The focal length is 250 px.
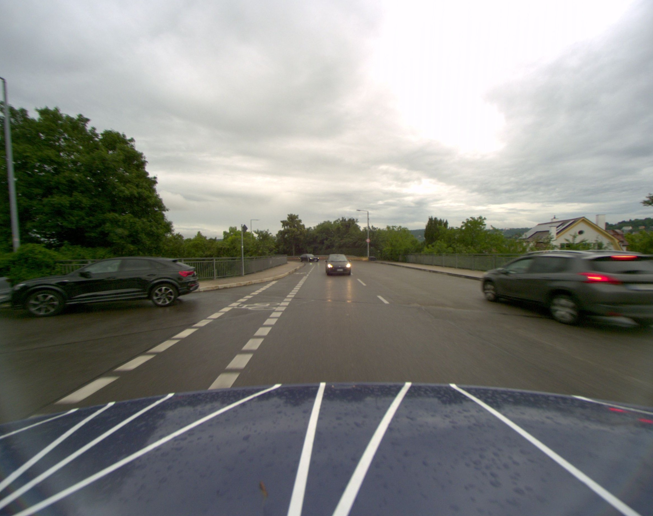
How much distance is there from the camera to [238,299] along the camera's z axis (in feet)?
31.5

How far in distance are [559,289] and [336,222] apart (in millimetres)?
61794

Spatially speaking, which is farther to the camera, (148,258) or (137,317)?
(148,258)

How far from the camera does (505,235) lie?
103 ft

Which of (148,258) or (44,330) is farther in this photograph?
(148,258)

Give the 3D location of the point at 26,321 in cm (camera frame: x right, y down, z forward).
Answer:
(-797, 169, 663)

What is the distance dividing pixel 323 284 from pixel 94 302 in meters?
8.88

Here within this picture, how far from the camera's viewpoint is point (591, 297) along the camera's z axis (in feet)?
15.5

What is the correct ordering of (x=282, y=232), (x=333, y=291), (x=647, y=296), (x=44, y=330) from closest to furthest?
(x=647, y=296) → (x=44, y=330) → (x=333, y=291) → (x=282, y=232)

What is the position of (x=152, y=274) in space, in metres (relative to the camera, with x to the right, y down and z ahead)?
(-5.26, 0.49, 7.59)

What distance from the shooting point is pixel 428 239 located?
37.7 m

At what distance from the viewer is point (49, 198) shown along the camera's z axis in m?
11.0

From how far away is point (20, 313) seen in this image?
21.0 feet

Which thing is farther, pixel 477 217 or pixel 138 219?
pixel 477 217

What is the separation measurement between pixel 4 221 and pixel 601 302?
1948 cm

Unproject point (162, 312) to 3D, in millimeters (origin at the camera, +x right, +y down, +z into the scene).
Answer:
(-4914, 1629, 7534)

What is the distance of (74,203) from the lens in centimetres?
1092

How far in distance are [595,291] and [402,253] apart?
31312 millimetres

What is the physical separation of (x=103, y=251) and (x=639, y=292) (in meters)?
17.7

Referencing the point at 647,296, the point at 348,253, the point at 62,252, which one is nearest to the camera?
the point at 647,296

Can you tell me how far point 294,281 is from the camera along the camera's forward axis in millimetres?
14848

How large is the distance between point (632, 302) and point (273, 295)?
9.43 m

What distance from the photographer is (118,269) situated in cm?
736
